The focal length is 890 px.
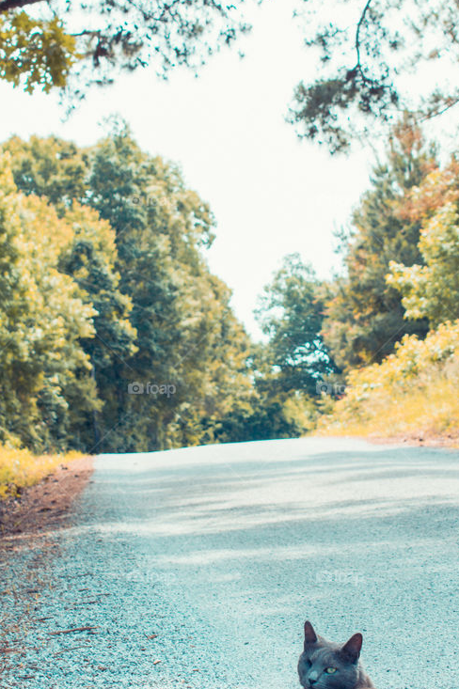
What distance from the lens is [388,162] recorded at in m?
41.1

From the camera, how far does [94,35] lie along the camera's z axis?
472 inches

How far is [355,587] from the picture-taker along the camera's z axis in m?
4.90

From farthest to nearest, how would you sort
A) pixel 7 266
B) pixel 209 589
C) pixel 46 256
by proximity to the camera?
1. pixel 46 256
2. pixel 7 266
3. pixel 209 589

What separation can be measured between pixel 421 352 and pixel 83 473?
12006 millimetres

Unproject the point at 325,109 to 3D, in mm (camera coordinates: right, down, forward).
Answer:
(1523, -3714, 13954)

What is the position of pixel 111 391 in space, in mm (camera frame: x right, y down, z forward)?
(-5421, 2163, 41332)

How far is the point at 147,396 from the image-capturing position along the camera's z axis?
43049mm

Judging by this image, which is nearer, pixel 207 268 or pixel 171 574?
pixel 171 574

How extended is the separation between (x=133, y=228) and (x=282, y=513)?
36.4 m

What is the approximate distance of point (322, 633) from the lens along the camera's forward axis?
4.05 metres

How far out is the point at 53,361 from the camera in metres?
26.5

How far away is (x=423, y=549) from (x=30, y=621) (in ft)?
8.29

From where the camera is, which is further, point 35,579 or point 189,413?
point 189,413

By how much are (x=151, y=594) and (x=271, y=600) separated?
2.57 ft

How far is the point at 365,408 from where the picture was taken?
25.9 meters

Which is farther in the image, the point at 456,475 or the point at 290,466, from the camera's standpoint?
the point at 290,466

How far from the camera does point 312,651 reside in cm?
305

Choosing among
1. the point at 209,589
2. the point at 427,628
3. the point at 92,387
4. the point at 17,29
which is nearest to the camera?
the point at 427,628

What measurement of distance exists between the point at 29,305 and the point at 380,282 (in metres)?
18.6

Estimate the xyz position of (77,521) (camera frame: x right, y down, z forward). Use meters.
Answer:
(-1.44, 1.68, 8.56)

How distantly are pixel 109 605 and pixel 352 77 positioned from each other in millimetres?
10901

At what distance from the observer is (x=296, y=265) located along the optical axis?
67888mm
